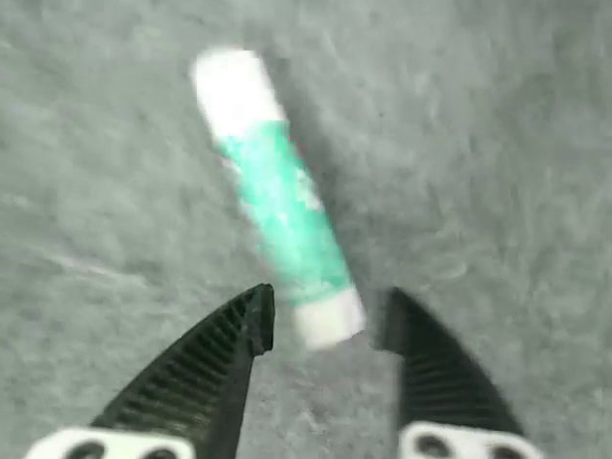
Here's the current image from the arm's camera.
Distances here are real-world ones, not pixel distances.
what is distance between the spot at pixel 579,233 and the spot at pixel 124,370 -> Roughly 16.3 centimetres
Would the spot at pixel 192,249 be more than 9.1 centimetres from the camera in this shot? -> Yep
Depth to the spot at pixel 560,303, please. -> Roughly 15.6 centimetres
